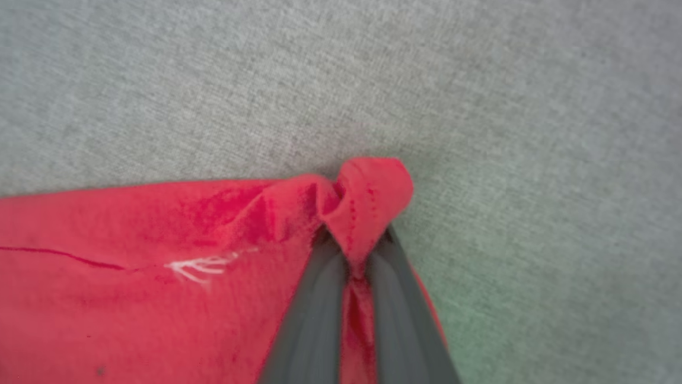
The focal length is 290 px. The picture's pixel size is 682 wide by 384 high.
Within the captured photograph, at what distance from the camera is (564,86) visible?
0.088 metres

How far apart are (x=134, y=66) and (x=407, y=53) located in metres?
0.085

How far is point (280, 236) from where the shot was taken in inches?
3.50

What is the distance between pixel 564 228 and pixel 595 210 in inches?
0.48

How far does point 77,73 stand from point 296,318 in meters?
0.102

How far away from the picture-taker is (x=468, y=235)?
9.3 cm

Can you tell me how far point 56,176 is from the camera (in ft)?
0.309

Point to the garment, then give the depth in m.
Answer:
(365, 196), 0.079 m

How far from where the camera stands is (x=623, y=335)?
3.83 inches

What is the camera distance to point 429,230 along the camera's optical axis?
93 millimetres

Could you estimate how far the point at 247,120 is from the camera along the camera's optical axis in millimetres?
90

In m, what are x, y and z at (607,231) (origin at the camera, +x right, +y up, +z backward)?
(0.091, -0.013, -0.092)

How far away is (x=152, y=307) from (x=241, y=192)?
1.90 inches

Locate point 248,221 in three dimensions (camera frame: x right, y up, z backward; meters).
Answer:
(-0.028, -0.009, -0.088)

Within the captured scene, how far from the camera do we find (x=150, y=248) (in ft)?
0.307
